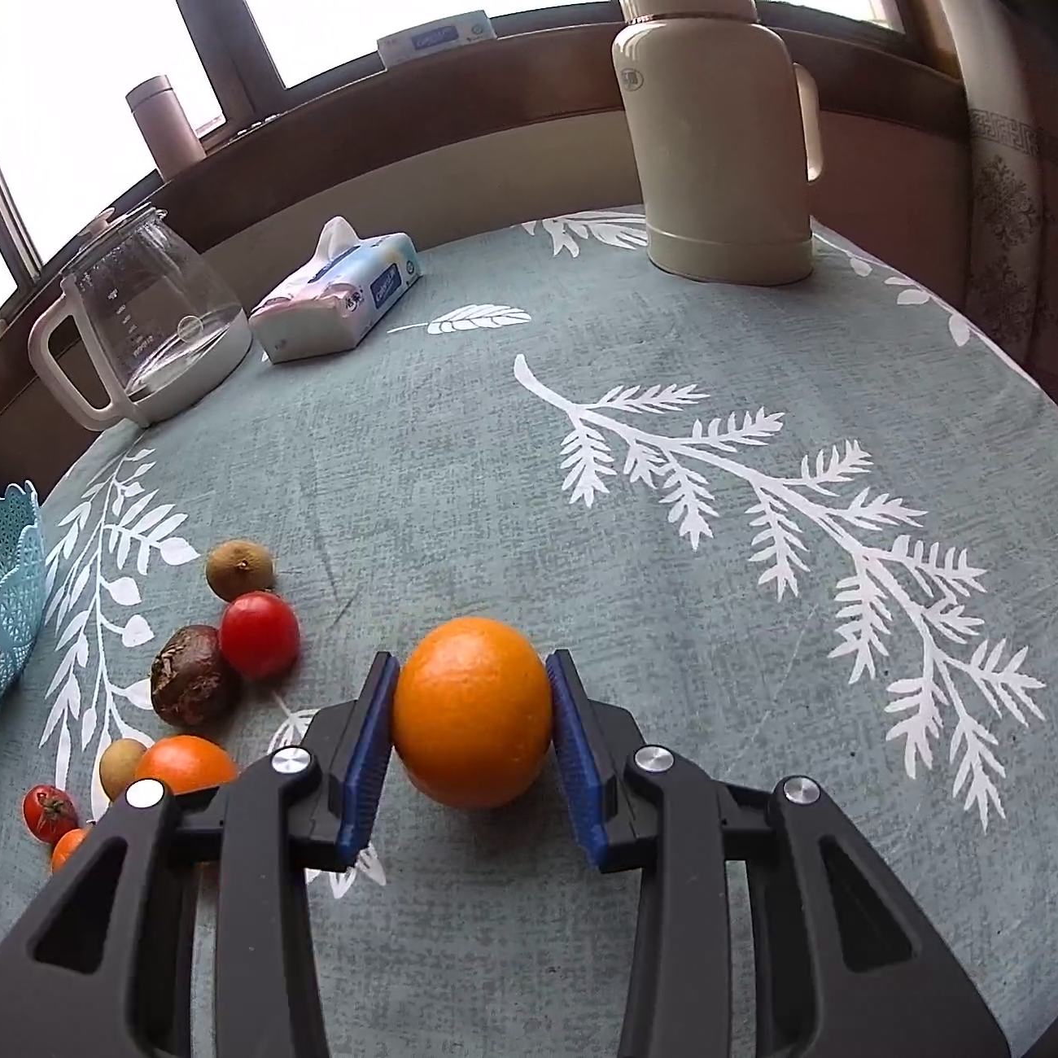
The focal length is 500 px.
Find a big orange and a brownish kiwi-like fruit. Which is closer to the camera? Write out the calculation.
Big orange: pixel (469, 714), depth ≈ 9.7 cm
Brownish kiwi-like fruit: pixel (239, 567), depth ≈ 18.2 cm
Compare the depths: 9.7 < 18.2
Closer: big orange
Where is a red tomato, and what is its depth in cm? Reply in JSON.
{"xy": [257, 630], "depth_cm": 15.6}
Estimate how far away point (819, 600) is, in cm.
12.2
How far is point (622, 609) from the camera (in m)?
0.142
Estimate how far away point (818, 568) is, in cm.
12.9
